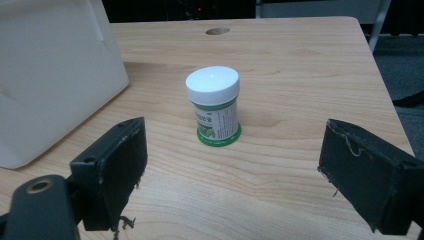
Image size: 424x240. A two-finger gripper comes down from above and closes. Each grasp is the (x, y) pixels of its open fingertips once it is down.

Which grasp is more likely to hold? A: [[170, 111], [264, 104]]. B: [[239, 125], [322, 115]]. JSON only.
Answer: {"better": "A", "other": "finger_hits_object"}

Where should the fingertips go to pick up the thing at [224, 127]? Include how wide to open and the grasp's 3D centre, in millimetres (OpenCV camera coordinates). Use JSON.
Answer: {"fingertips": [[179, 114], [252, 105]], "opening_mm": 62, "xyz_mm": [4, -8, 181]}

